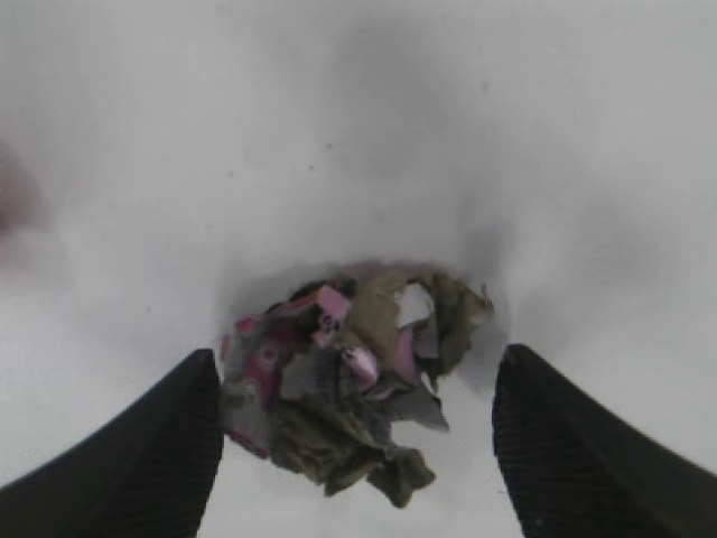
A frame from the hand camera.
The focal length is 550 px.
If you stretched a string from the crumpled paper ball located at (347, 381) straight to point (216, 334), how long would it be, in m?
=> Somewhere around 0.034 metres.
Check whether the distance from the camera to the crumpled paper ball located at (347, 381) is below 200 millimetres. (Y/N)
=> Y
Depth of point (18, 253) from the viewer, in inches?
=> Depth: 4.4 inches.
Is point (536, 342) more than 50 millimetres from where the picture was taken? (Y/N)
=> Y
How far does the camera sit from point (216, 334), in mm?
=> The depth is 121 millimetres.
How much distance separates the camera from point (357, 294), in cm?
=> Roughly 10.2 centimetres from the viewpoint.
